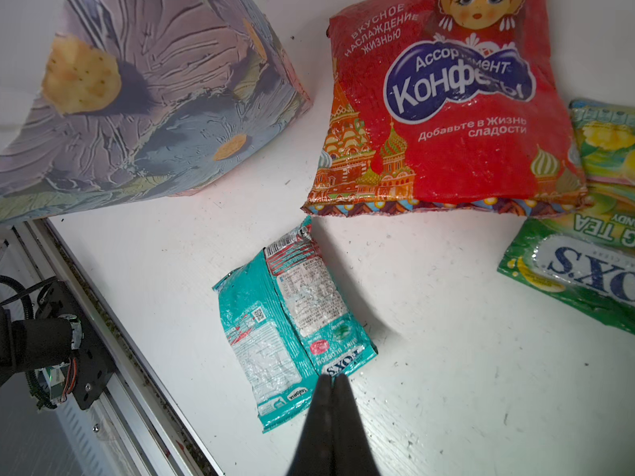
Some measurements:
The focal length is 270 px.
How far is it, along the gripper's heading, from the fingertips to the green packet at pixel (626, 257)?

0.097 m.

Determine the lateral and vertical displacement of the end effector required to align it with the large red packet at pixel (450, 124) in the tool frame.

0.092 m right, then 0.065 m up.

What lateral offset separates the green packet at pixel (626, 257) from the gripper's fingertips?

0.200 m right.

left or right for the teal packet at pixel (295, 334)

Left.

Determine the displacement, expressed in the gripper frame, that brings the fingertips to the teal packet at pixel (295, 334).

0.035 m left, then 0.097 m down, then 0.118 m forward.

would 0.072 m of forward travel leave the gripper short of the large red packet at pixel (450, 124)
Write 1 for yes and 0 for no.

1

